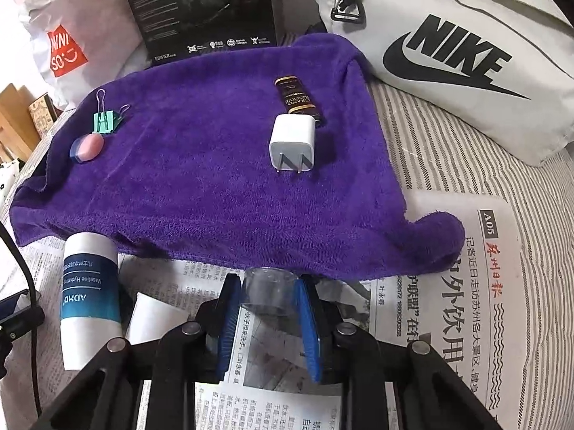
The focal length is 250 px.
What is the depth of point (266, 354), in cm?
11.3
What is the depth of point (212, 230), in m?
0.108
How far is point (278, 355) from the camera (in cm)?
11.2
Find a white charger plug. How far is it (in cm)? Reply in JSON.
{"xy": [294, 130], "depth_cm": 14.7}
